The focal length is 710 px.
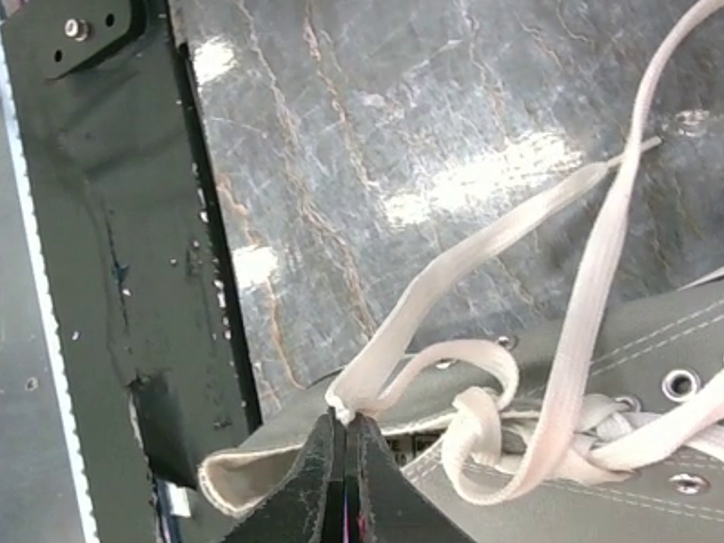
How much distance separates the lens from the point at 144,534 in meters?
0.34

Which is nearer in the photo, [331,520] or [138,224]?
[331,520]

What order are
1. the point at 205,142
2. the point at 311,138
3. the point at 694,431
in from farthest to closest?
the point at 205,142
the point at 311,138
the point at 694,431

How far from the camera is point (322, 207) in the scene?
0.953 feet

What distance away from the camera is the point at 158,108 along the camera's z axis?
336mm

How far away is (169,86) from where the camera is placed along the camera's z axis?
0.33 meters

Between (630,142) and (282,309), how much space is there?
0.15m

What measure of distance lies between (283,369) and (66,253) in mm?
148

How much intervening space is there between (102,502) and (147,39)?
0.23 metres

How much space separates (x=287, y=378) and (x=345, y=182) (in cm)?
8.5

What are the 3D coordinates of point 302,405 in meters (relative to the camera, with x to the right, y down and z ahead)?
(-0.020, 0.045, 0.232)

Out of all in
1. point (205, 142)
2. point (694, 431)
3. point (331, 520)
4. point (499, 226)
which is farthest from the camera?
point (205, 142)

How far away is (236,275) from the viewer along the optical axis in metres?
0.31

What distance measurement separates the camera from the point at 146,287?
1.117ft

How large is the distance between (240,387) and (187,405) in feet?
0.11

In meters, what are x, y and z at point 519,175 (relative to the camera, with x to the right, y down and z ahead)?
(0.054, -0.033, 0.248)

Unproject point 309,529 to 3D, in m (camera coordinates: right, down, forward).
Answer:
(-0.007, 0.032, 0.086)

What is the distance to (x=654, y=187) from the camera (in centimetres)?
22.5

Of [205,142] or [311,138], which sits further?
[205,142]

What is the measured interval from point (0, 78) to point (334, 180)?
23.0 centimetres

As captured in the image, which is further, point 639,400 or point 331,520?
point 639,400

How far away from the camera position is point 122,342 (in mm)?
347

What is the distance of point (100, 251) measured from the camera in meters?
0.35
